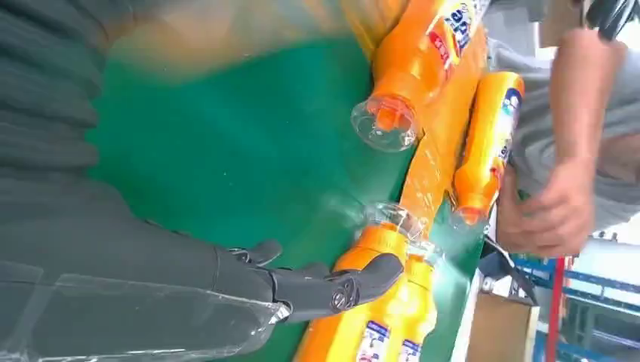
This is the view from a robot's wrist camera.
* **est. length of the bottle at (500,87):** 276 millimeters.
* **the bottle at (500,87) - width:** 71 millimeters.
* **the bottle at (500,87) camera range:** 560 millimeters.
